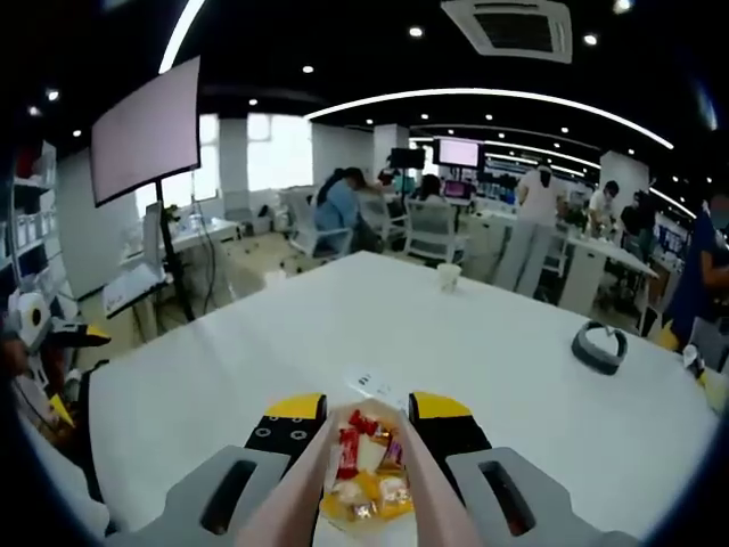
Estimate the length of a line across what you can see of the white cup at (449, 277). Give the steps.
Actual span ≈ 8.9 cm
Edge pixels: (449, 263), (449, 292)
Apparent span = 292 - 263 = 29 px
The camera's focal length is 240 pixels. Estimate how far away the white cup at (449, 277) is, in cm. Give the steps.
Depth = focal length × actual span / apparent span = 240 × 8.9 / 29 = 73.7 cm
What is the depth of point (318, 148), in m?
4.925
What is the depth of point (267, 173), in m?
4.314
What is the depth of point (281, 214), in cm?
429.1
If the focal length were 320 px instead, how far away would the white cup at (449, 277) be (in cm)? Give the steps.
Depth = focal length × actual span / apparent span = 320 × 8.9 / 29 = 98.2 cm
